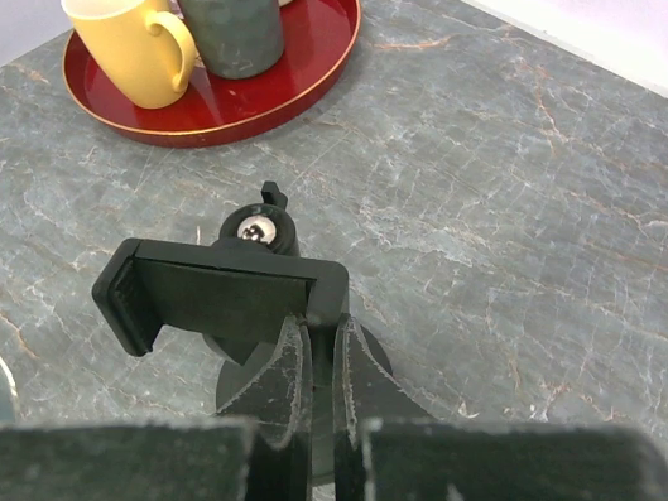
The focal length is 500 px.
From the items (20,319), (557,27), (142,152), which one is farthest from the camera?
(557,27)

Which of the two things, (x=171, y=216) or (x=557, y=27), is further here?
(x=557, y=27)

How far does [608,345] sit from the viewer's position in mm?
316

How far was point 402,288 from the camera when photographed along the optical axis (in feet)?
1.154

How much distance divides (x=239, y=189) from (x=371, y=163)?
11.3 centimetres

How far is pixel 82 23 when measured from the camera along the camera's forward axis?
1.268ft

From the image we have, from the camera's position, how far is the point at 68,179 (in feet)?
1.440

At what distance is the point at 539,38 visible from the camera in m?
0.483

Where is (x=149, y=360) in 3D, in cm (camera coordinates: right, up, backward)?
(-12.8, -7.6, -33.9)

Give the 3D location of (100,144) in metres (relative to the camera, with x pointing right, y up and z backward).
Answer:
(-0.217, 0.099, -0.459)

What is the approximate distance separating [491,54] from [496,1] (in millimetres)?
84

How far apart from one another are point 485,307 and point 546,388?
0.064 meters

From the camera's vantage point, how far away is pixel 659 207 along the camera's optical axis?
1.207ft

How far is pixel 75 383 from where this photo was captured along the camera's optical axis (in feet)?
1.099

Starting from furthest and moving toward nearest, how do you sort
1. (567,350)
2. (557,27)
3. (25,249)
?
(557,27) > (25,249) > (567,350)

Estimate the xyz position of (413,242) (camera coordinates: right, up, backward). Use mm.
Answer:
(60, 6, -371)

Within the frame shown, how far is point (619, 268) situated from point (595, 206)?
0.055 meters

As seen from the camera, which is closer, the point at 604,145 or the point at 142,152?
the point at 604,145

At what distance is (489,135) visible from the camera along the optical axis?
0.421 meters

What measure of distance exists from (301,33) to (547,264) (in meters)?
0.341

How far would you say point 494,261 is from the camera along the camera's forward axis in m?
0.356

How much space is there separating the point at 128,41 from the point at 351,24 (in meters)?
0.219
